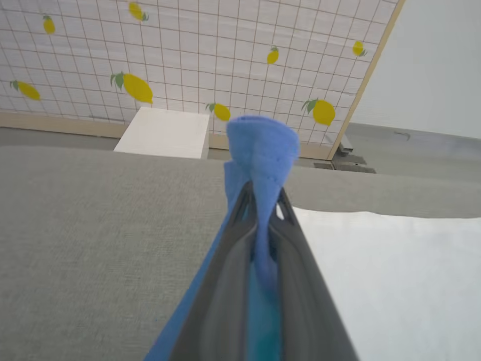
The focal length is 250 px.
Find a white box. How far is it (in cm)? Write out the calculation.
Position in the image: (165, 132)
Edges: (127, 128), (207, 137)
Apparent size = sqrt((207 - 127)^2 + (137 - 128)^2) = 81 px
Physical size: about 23.2 cm
Depth = focal length * physical size / apparent size = 250 * 23.2 / 81 = 71.6 cm
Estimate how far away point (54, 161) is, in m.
0.306
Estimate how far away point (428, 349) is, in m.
0.200
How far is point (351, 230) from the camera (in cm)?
27.8
